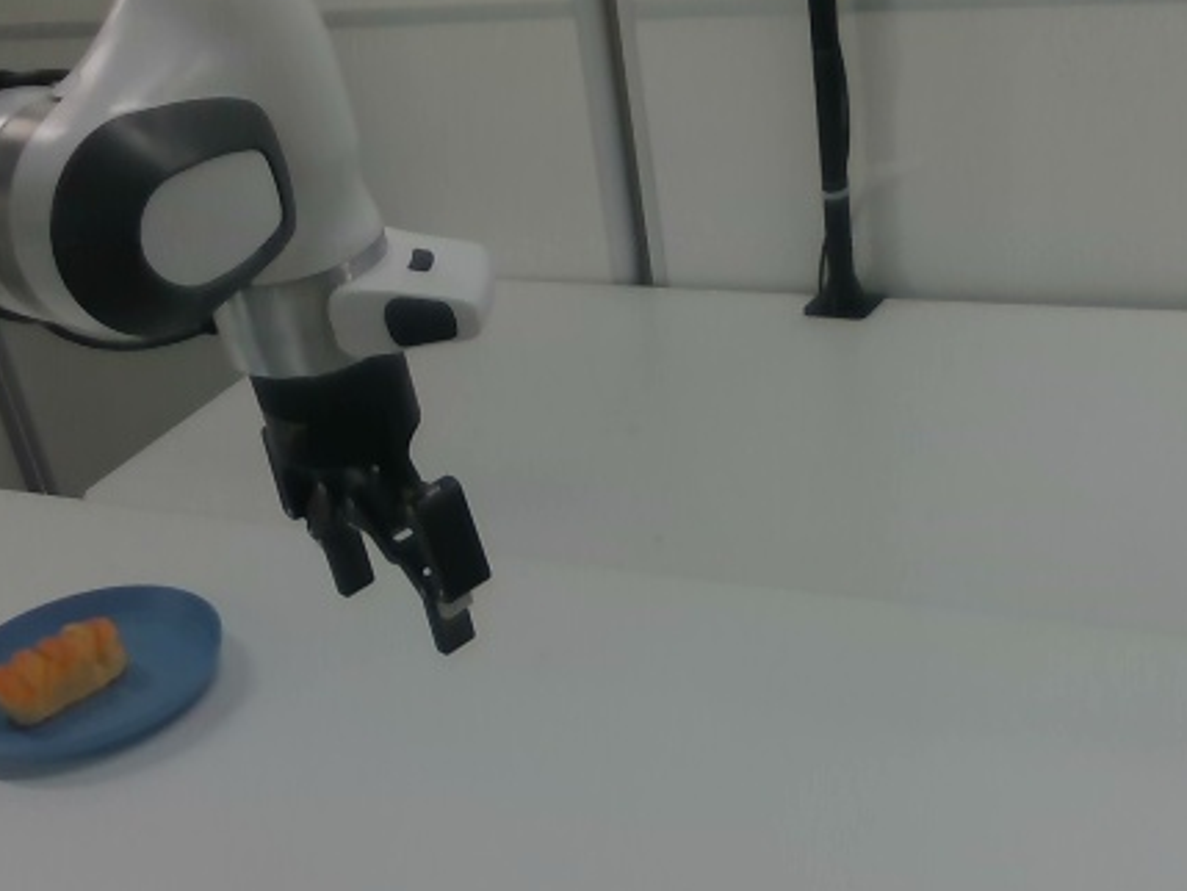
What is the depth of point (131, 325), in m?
0.677
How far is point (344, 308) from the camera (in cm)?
76.0
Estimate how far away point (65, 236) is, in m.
0.646
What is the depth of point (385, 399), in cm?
80.8
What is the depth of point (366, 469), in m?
0.826
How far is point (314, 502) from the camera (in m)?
0.880
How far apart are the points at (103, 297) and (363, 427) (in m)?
0.165
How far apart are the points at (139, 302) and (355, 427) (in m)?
0.151
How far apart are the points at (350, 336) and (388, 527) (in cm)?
11.4
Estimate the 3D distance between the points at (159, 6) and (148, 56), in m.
0.023
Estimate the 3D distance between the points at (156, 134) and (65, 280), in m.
0.068
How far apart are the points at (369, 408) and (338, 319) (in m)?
0.054
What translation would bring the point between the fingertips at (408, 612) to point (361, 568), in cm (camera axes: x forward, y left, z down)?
2.3, 3.0, -2.5
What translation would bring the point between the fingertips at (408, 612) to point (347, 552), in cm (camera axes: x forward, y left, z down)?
1.2, 3.5, -3.4
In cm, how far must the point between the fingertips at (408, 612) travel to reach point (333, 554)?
5.3
